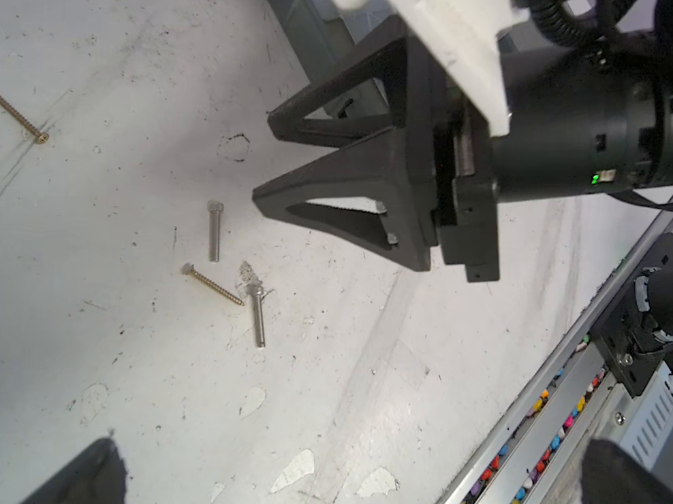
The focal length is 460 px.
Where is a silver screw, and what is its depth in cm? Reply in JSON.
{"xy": [214, 205], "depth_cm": 30.1}
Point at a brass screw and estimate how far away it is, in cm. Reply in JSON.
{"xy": [41, 137], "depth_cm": 26.5}
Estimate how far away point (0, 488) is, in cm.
21.4
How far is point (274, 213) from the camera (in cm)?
20.7
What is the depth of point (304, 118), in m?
0.223
